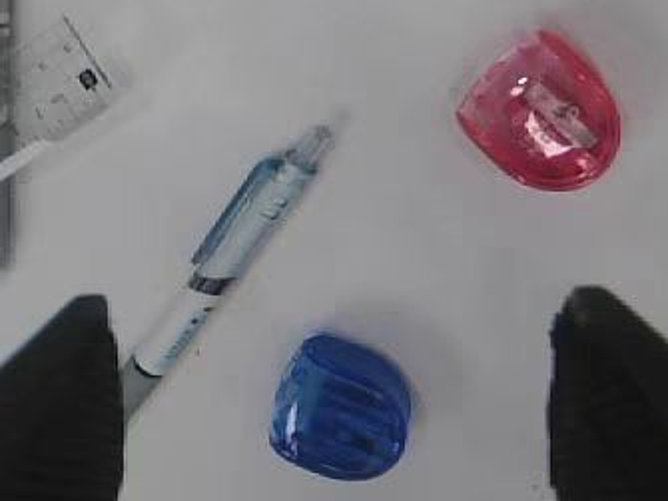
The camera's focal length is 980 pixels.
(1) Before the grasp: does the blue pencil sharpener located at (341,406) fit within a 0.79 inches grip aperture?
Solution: no
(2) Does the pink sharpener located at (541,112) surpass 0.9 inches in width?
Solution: yes
